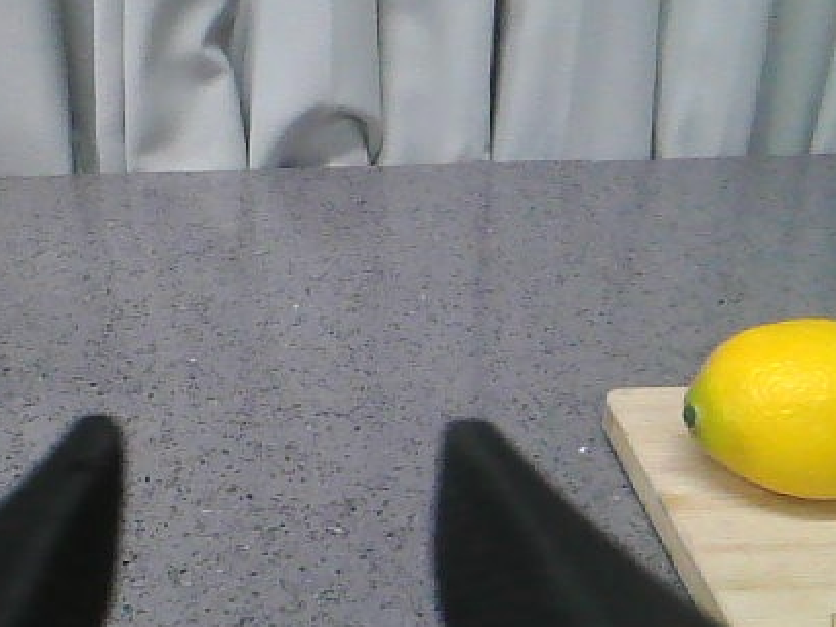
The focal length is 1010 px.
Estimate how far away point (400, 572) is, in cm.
38.3
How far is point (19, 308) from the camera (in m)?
0.567
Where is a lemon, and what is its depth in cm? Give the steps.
Position in the image: (816, 406)
Endpoints: (807, 318), (807, 498)
Size in the image = 498 − 318 = 180 px
Physical size ≈ 6.6 cm
Depth = focal length × physical size / size in the image = 1010 × 6.6 / 180 = 37.0 cm
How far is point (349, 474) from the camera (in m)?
0.434
